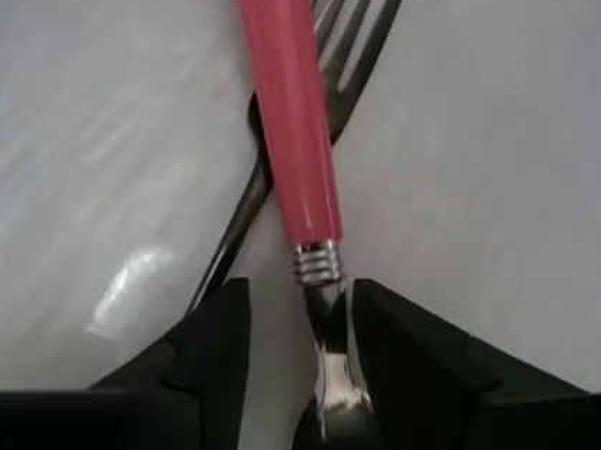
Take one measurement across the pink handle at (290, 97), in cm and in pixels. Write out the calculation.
Real span ≈ 1.5 cm
Endpoints: (259, 102), (321, 93)
Apparent span = √((321 − 259)² + (102 − 93)²) = 63 px
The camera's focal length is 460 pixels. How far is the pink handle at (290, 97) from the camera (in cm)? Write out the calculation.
Distance = focal length × real span ÷ apparent span = 460 × 1.5 ÷ 63 = 11.0 cm
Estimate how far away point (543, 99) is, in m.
0.13
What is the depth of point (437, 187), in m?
0.13
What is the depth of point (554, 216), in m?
0.13
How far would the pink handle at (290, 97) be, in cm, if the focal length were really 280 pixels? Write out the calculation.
Distance = focal length × real span ÷ apparent span = 280 × 1.5 ÷ 63 = 6.7 cm
